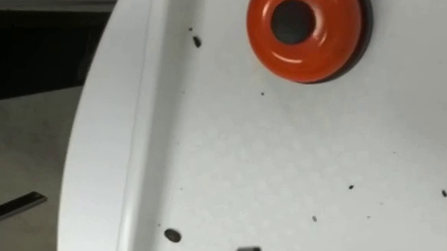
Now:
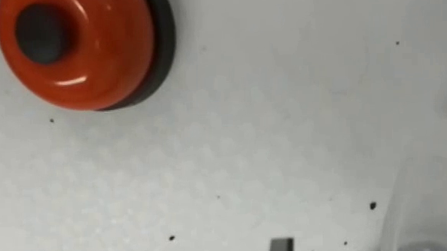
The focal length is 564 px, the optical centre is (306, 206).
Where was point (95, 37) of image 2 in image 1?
[322, 26]
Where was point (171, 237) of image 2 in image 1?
[351, 186]
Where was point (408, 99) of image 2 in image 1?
out of view
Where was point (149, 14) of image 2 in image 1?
[360, 8]
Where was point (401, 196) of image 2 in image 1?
out of view
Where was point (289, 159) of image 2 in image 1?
out of view
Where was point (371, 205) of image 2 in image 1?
out of view
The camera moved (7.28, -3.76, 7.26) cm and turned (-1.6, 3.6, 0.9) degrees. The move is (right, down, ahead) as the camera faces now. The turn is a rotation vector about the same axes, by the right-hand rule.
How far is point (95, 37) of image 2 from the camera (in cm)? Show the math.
Match in image 1: (322, 26)
Lens distortion: small
Corrected for the turn = (322, 26) rotated by (1.6, -3.6, -0.9) degrees = (284, 8)
Shift in x = 284 - 95 = 189 px
Pixels from centre = 284 - 306 = -22 px
Depth = (focal length * move right - pixels from centre * move ahead) / shift = (564 * 7.28 - (-22) * 7.26) / 189 = (4105.92 - (-159.72)) / 189 = 4265.64 / 189 = 22.6 cm
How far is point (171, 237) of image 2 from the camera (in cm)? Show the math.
Match in image 1: (351, 186)
Lens distortion: small
Corrected for the turn = (351, 186) rotated by (1.6, -3.6, -0.9) degrees = (315, 170)
Shift in x = 315 - 171 = 144 px
Pixels from centre = 315 - 306 = 9 px
Depth = (focal length * move right - pixels from centre * move ahead) / shift = (564 * 7.28 - 9 * 7.26) / 144 = (4105.92 - 65.34) / 144 = 4040.58 / 144 = 28.1 cm
